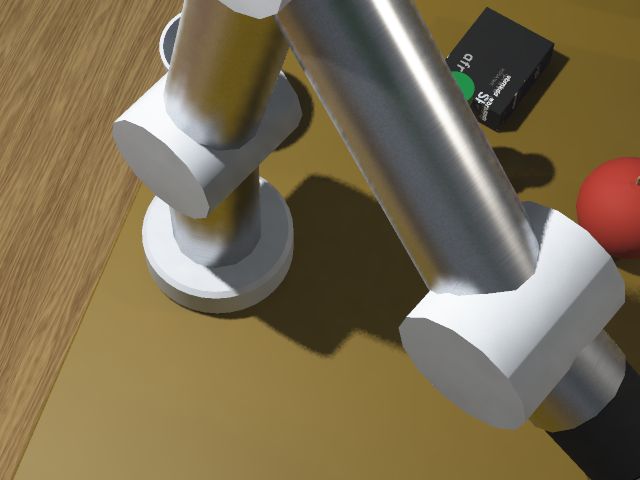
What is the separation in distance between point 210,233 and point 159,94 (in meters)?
0.146

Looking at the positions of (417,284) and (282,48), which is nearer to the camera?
(282,48)

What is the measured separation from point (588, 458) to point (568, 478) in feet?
0.815

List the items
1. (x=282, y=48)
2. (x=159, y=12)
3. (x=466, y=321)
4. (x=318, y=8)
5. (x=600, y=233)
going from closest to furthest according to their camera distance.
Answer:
(x=318, y=8) < (x=466, y=321) < (x=282, y=48) < (x=600, y=233) < (x=159, y=12)

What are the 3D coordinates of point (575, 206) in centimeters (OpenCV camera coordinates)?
(21.6, -2.8, 132.9)

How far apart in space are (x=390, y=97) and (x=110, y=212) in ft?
4.300

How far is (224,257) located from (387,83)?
1.379 feet

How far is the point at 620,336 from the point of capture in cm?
127.2

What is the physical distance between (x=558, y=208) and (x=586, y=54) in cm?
16.2

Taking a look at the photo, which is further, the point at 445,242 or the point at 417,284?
the point at 417,284

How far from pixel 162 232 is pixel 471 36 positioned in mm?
328

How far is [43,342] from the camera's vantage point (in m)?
2.033

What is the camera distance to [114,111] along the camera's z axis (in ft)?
7.228

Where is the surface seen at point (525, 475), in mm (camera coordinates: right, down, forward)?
(159, 182, 1215)

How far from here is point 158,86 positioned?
1114 millimetres

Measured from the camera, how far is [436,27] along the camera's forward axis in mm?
1416

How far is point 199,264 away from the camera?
49.59 inches

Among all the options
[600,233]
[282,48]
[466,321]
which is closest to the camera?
[466,321]

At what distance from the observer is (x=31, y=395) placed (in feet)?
6.555

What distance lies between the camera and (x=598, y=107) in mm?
1377

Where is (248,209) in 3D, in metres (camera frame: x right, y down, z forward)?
(-0.055, -0.023, 1.201)

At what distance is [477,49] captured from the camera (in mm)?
1369
